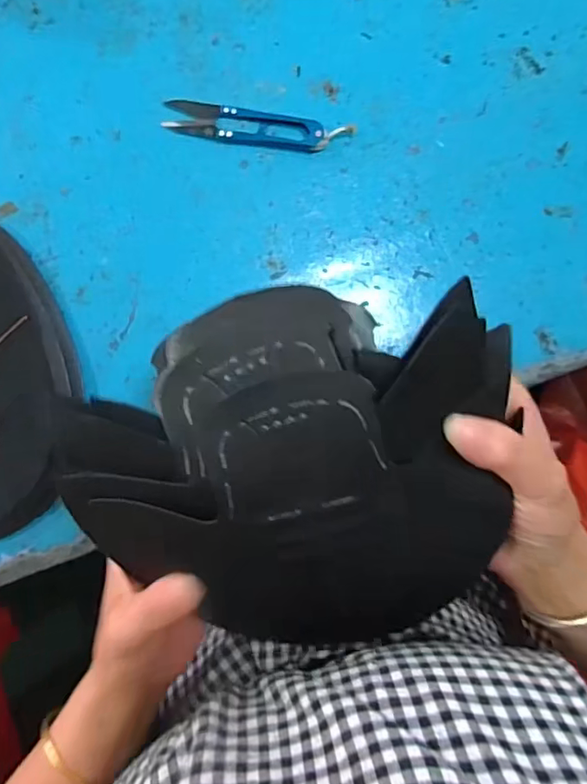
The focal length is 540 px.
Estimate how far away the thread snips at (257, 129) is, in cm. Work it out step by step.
Edges: (163, 106), (352, 134)
Actual span ≈ 12.6 cm
Span in pixels = √((352 − 163)² + (134 − 106)²) = 191 px
Distance = focal length × actual span ÷ span in pixels = 540 × 12.6 ÷ 191 = 35.6 cm
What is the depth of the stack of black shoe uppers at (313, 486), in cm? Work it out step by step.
Edges: (58, 491), (511, 491)
Actual span ≈ 23.2 cm
Span in pixels = 511 − 58 = 453 px
Distance = focal length × actual span ÷ span in pixels = 540 × 23.2 ÷ 453 = 27.7 cm
